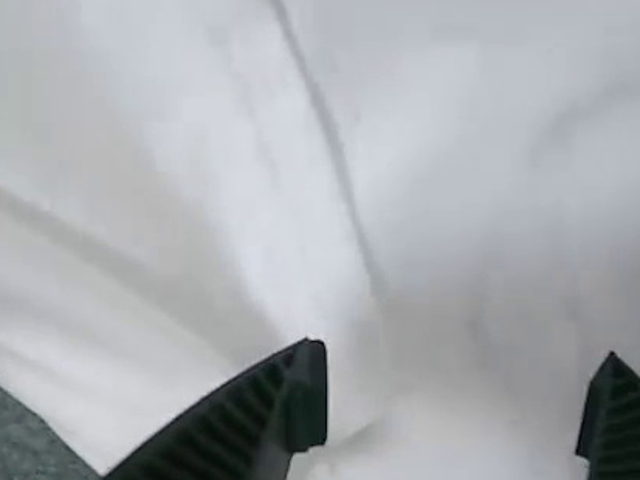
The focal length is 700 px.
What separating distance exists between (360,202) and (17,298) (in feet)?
0.24

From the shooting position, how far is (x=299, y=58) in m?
0.12

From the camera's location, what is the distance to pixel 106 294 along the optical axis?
0.15m

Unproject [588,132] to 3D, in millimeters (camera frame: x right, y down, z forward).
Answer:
(48, -19, 123)

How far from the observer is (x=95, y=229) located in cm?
13.9

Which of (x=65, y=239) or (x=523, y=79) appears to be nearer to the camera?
(x=523, y=79)

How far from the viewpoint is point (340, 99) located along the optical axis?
0.408 ft

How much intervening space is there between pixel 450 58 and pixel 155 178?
5.8 centimetres

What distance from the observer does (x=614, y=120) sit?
0.12 metres

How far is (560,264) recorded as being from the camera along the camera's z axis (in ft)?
0.44

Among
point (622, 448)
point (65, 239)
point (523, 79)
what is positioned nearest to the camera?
point (622, 448)

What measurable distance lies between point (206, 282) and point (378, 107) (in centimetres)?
5.0

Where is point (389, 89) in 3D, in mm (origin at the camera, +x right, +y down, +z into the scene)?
(12, -27, 123)

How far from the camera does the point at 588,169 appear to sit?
0.13 meters

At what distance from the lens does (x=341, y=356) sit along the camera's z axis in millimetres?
148

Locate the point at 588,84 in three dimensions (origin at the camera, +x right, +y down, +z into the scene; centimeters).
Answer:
(4.7, -2.7, 11.9)

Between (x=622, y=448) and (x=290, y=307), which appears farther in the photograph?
(x=290, y=307)

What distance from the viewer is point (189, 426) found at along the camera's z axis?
0.10 m

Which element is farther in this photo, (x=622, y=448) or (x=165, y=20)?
(x=165, y=20)

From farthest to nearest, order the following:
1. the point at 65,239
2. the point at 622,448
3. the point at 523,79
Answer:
the point at 65,239 > the point at 523,79 > the point at 622,448

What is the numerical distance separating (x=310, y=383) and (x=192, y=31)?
6.3cm

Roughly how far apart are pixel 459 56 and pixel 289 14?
0.03m

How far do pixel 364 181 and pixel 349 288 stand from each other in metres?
0.02
